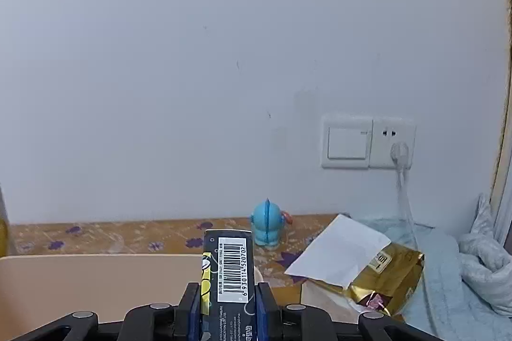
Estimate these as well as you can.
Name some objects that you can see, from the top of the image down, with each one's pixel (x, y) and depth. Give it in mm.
1. white wall socket: [386, 131], 552 mm
2. white power cable: [400, 151], 547 mm
3. blue toy figurine: [267, 219], 513 mm
4. gold foil bag: [385, 284], 341 mm

